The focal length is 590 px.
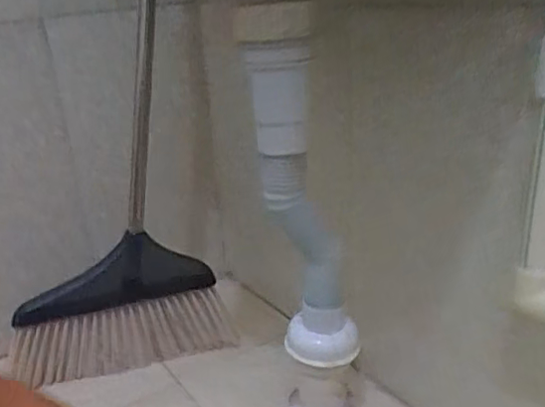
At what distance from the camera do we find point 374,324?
0.646 meters

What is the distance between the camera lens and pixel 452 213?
0.546 m

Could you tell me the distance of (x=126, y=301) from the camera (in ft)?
2.399

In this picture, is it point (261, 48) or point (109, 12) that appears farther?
point (109, 12)

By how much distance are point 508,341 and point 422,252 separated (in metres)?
0.114

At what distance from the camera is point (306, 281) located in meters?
0.577

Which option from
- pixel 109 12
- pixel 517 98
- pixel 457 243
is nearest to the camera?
pixel 517 98

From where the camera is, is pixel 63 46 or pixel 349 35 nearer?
pixel 349 35

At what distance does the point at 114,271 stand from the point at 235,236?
0.287 metres

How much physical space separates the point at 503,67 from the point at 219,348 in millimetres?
495

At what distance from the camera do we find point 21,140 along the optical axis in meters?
0.729

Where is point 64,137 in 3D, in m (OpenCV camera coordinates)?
(-0.270, -0.085, 0.753)

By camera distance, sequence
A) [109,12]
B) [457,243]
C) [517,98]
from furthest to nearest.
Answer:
[109,12] > [457,243] > [517,98]

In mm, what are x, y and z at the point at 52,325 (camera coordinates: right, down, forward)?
(-273, 151, 709)

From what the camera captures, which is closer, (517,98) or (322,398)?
(517,98)

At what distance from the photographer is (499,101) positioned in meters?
0.475

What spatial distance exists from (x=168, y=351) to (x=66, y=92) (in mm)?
359

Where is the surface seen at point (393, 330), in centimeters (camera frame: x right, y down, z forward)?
(13.1, 13.8, 63.6)

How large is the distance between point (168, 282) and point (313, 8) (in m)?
0.394

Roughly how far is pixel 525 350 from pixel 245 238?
53.5 centimetres

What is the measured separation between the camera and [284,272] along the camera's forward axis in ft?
3.349

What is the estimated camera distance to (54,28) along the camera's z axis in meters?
0.679

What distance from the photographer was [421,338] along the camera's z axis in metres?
0.618
